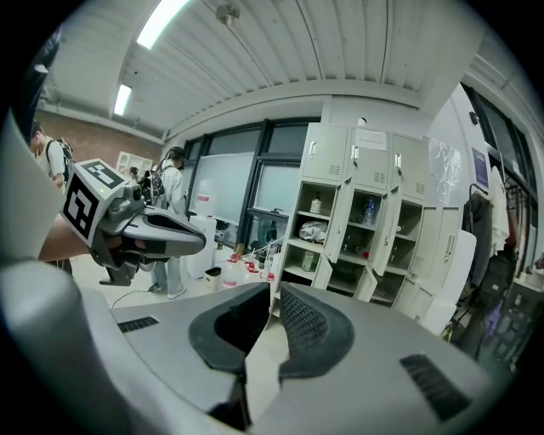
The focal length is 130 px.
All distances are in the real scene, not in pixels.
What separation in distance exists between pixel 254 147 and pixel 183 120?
248.8 cm

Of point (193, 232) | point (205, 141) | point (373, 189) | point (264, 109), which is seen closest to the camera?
point (193, 232)

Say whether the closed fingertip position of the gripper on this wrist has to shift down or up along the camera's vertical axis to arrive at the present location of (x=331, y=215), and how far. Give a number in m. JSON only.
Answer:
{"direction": "up", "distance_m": 0.081}

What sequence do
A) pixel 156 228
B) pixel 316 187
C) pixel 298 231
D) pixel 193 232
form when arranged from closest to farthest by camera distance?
pixel 156 228, pixel 193 232, pixel 316 187, pixel 298 231

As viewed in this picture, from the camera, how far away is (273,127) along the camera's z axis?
6.461ft

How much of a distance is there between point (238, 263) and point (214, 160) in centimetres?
226.5

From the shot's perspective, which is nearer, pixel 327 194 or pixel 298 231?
pixel 327 194

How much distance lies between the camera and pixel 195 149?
2952 mm

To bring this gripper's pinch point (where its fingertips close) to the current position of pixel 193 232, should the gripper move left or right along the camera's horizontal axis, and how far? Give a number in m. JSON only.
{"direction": "left", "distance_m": 0.105}

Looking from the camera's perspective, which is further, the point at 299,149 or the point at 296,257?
the point at 299,149

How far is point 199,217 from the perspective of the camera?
5.341 feet

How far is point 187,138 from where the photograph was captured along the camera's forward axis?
9.386 feet

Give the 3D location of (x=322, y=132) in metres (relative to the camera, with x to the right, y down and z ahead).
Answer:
(0.360, -0.646, 0.818)

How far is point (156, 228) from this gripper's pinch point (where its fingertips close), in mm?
147

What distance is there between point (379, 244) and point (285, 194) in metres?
1.38

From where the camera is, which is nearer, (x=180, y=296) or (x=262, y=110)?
(x=180, y=296)

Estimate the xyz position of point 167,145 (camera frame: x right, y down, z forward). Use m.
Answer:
(-3.460, -2.395, 3.099)

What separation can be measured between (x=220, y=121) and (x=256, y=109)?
36.06 inches

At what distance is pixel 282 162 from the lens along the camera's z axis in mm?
1783

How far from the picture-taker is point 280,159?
171.8cm

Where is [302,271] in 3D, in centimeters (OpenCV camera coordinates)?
(22.4, 41.5, 97.7)

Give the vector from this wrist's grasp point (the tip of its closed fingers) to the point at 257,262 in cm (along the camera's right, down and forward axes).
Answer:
(-22.5, 52.6, 159.1)

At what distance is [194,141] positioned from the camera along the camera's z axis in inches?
118.03

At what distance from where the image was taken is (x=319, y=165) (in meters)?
0.83

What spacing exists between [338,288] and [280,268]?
452 mm

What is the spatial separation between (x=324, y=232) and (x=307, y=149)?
2.068ft

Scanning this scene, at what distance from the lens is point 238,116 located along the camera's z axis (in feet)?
6.25
